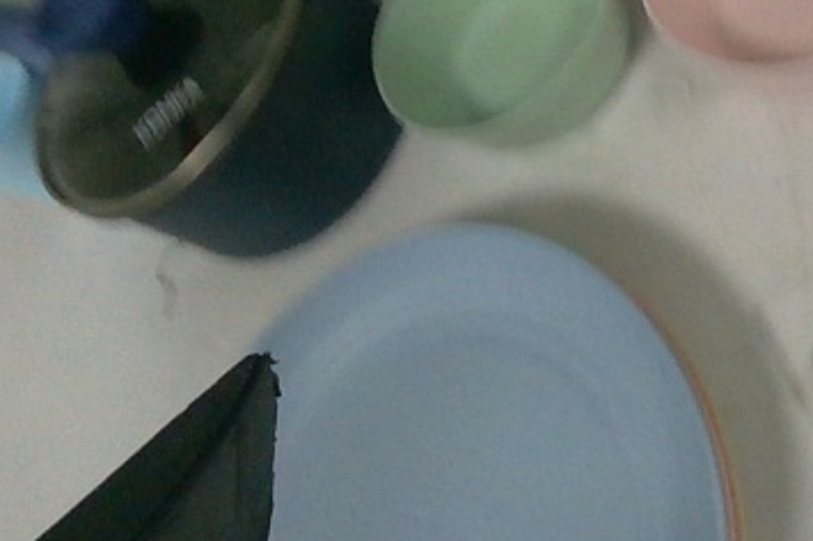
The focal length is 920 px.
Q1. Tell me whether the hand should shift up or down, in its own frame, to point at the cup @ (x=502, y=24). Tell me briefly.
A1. Move down.

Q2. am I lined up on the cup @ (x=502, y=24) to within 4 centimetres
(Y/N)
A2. N.

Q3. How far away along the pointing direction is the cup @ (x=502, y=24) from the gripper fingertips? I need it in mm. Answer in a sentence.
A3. Ignoring sideways offset, the cup @ (x=502, y=24) is ahead of the fingertips along the approach axis by 329 millimetres.

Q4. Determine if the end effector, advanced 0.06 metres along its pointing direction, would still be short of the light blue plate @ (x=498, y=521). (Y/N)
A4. Y.

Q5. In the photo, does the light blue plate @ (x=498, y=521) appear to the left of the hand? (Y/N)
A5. Y.

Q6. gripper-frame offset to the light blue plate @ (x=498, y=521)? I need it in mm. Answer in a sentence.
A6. It's 23 millimetres to the left, 213 millimetres down and 145 millimetres forward in the gripper's frame.

